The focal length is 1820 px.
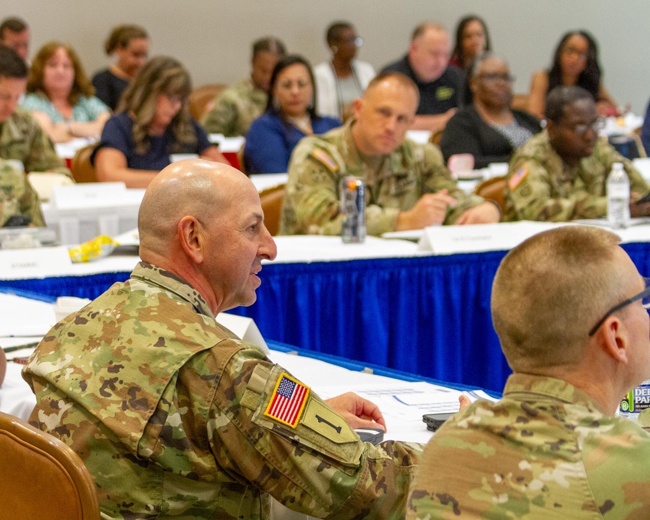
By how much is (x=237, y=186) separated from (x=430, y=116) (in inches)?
456

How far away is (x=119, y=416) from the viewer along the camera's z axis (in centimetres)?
241

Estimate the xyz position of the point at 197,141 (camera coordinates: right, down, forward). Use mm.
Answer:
(-693, -644, 9907)

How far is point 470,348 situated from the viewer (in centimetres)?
597

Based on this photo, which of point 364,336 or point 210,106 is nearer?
point 364,336

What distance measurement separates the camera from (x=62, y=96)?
12.8 m

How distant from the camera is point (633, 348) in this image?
203cm

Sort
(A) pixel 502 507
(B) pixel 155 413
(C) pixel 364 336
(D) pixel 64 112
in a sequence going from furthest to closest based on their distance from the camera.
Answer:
(D) pixel 64 112
(C) pixel 364 336
(B) pixel 155 413
(A) pixel 502 507

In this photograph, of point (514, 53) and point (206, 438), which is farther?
point (514, 53)

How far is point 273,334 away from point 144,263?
9.51 feet

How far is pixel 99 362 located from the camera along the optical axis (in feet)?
8.22

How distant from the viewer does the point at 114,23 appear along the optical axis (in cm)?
1679

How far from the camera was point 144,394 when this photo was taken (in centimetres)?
241

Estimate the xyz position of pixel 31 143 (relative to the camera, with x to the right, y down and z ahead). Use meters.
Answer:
(-1.57, -0.62, 9.78)

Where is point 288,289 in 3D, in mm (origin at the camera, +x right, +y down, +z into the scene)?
(-112, 91, 5644)

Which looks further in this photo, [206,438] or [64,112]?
[64,112]

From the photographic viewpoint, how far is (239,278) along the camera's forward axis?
287 cm

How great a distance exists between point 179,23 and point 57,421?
14.8 m

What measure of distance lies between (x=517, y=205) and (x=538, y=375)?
531cm

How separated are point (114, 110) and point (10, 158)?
16.8ft

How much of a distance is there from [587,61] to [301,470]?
1209cm

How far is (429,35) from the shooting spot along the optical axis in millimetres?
14167

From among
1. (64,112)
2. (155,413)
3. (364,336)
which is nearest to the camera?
(155,413)
